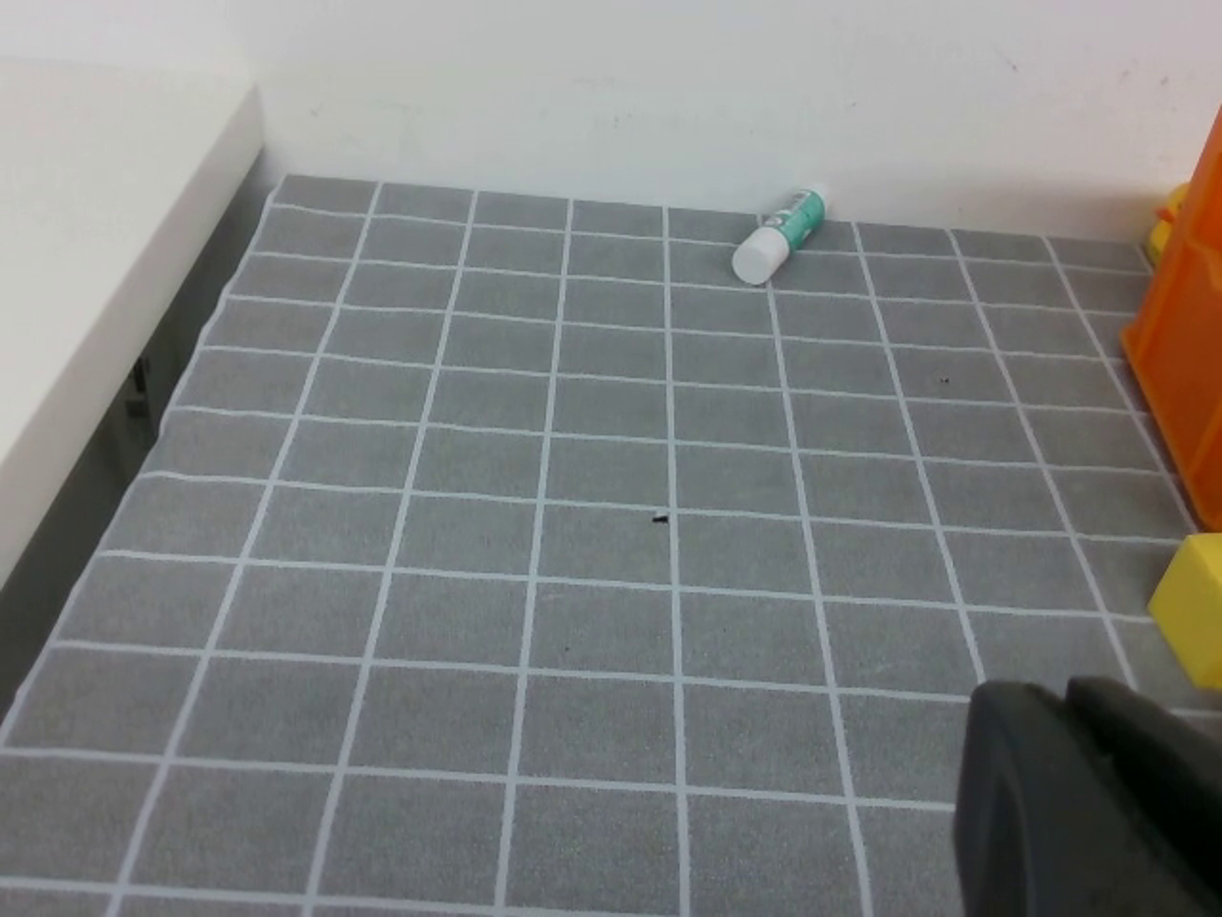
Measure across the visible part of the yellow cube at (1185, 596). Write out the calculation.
Actual size ≈ 4.0 cm
Edge pixels: (1185, 541), (1185, 669)
Apparent size = 669 - 541 = 128 px
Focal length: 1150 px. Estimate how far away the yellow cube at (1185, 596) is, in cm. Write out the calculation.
Depth = focal length × actual size / apparent size = 1150 × 4.0 / 128 = 35.9 cm
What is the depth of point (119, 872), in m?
0.28
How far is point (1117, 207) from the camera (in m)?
0.57
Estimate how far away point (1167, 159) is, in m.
0.55
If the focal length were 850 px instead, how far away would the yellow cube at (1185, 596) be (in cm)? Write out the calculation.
Depth = focal length × actual size / apparent size = 850 × 4.0 / 128 = 26.6 cm
